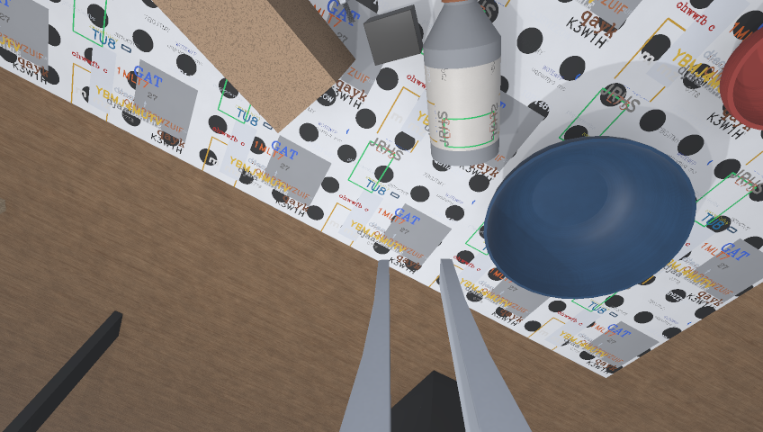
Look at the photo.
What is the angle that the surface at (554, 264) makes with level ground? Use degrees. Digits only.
54

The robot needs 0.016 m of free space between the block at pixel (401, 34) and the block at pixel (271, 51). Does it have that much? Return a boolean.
True

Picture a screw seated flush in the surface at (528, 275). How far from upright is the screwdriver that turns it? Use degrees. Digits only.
69

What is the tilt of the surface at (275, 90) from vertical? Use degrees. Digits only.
90

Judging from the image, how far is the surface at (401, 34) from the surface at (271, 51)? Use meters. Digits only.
0.111

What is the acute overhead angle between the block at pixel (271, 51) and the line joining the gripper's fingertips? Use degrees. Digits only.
52

